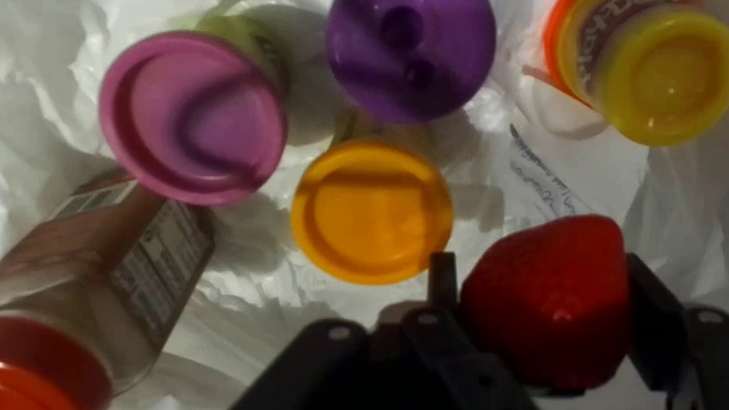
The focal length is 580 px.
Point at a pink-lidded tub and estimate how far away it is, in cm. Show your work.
Location: (193, 120)
Edge pixels: (100, 118), (286, 118)
Apparent size = 286 − 100 = 186 px
Real size ≈ 5.1 cm
Distance = focal length × real size ÷ apparent size = 580 × 5.1 ÷ 186 = 15.9 cm
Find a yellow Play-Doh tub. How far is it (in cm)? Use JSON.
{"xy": [670, 76], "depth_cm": 15.7}
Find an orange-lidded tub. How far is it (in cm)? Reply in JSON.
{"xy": [372, 214], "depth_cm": 18.0}
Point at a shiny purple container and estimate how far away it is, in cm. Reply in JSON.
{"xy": [412, 41], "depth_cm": 14.7}
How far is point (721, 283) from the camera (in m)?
0.204
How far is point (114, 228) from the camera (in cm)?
18.1
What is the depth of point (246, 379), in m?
0.233
